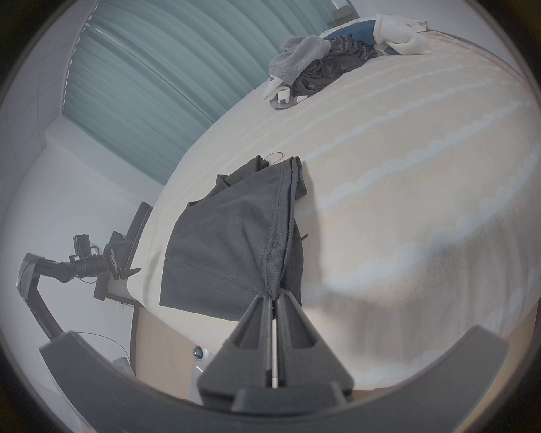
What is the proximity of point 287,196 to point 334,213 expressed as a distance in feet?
0.154

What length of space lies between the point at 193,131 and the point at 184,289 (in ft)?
6.390

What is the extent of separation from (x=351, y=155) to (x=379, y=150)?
31mm

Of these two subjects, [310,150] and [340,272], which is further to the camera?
[310,150]

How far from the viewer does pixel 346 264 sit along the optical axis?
4.01 inches

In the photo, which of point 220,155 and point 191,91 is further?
point 191,91

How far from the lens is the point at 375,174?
11.7 centimetres

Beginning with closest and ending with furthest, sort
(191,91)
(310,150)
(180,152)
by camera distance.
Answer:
(310,150)
(191,91)
(180,152)

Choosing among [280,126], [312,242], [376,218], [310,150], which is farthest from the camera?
[280,126]

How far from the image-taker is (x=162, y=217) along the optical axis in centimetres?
59.9

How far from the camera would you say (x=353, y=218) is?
11.4cm

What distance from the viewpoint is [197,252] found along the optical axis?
0.203m

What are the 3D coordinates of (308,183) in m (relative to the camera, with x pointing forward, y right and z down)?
(0.163, 0.044, -0.038)

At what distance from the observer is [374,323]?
71 millimetres

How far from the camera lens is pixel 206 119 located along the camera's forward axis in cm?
141.8

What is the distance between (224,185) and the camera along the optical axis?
0.246 m

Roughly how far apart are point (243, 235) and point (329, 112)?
237mm

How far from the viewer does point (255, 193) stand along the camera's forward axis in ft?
0.603

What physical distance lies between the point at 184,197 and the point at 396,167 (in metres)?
0.555

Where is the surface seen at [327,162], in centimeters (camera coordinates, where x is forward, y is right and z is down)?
(15.9, 6.7, -6.4)

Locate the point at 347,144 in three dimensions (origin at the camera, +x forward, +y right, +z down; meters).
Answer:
(0.153, 0.092, -0.087)

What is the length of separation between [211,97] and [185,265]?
1.731 m

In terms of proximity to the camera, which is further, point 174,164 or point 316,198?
point 174,164
